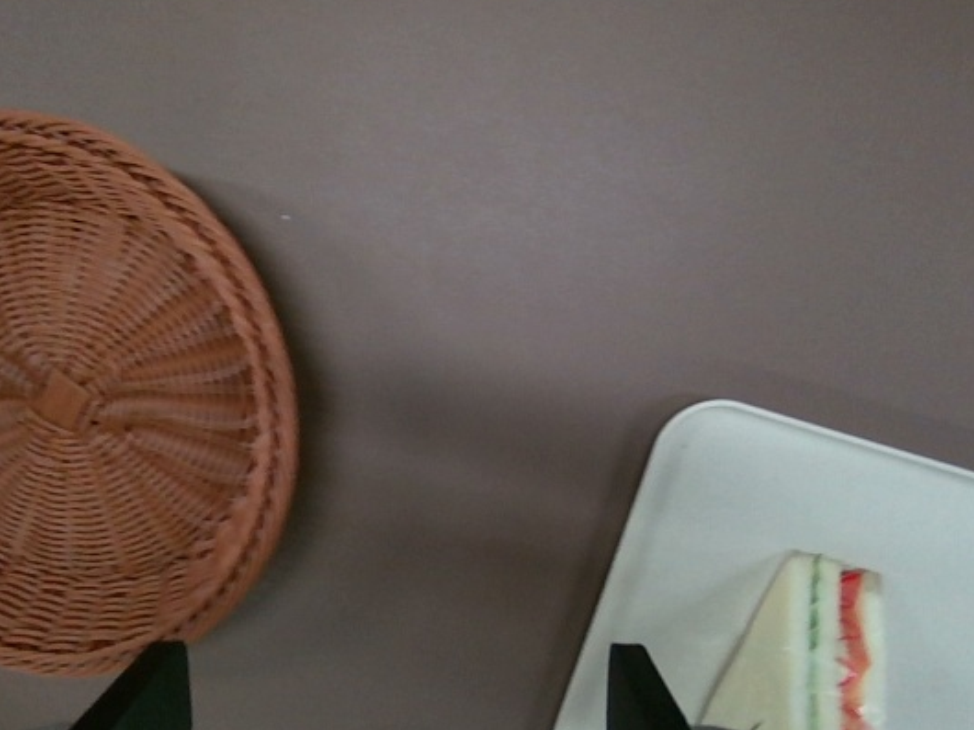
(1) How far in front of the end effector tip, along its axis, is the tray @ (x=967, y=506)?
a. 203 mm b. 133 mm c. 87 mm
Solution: a.
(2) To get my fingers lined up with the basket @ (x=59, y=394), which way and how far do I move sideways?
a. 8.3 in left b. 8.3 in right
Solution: a.
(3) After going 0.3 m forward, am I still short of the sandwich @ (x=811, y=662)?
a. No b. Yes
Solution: a.
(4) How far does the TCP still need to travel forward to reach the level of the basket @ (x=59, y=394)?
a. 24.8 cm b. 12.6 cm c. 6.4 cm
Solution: a.
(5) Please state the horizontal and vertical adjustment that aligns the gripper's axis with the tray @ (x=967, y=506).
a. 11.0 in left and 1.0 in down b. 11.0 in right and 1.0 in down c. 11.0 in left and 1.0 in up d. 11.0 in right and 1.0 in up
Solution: b.
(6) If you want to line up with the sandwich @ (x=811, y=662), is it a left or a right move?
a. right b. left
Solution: a.
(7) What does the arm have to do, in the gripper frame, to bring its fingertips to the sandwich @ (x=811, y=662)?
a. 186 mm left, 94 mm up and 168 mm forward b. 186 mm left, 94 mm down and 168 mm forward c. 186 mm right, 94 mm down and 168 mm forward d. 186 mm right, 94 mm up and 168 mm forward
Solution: c.
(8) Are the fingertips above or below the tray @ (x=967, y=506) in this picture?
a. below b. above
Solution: a.
